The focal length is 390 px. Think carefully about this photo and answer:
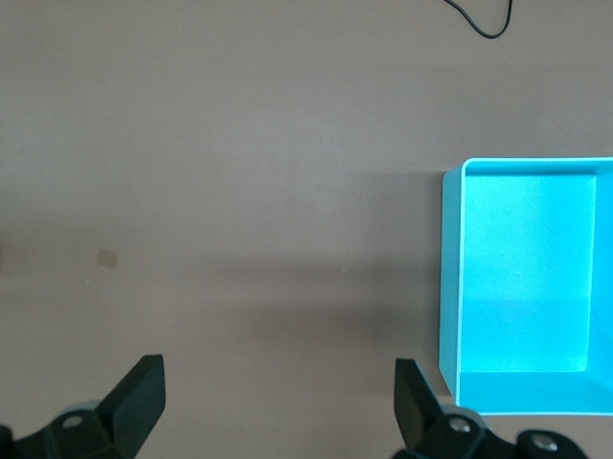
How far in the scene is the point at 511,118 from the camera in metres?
0.560

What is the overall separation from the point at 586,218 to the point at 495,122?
19.2 centimetres

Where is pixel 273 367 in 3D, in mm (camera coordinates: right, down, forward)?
(-50, 209, 597)

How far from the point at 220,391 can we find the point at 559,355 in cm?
51.1

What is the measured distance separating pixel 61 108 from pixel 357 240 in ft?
1.577

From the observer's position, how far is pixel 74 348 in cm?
60.4

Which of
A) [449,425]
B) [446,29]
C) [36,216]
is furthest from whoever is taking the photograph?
[36,216]

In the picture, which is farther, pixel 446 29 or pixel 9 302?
pixel 9 302

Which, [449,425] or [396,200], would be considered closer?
[449,425]

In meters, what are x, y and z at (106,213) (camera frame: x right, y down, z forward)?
(-0.301, -0.024, 0.588)

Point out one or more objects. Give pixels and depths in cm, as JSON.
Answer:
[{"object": "teal bin", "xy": [452, 276], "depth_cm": 50.6}]

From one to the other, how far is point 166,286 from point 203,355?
4.68 inches

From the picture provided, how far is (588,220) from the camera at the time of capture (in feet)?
1.846

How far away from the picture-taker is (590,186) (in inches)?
21.99

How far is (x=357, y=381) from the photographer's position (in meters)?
0.594

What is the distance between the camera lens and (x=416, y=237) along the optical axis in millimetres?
576

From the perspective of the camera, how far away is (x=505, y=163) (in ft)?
1.595

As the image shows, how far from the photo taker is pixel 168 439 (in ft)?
2.002
